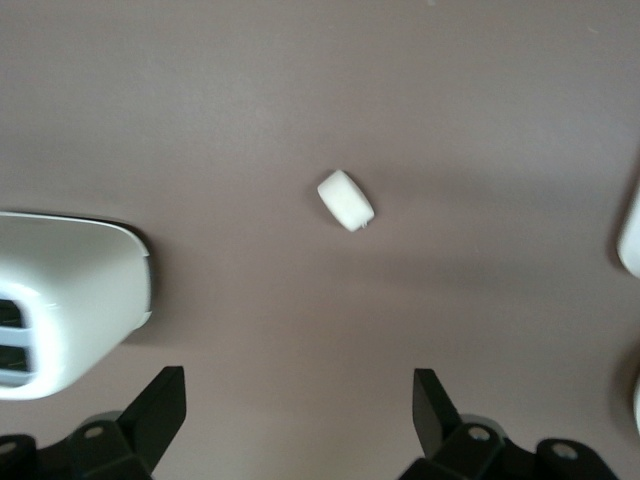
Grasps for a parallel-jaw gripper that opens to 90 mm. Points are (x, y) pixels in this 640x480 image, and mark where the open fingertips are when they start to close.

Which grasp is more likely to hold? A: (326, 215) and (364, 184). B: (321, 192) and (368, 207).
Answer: A

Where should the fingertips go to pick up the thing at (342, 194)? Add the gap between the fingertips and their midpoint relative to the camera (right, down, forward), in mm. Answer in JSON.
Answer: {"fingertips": [[325, 217], [366, 183]], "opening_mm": 58, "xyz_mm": [25, -48, 426]}

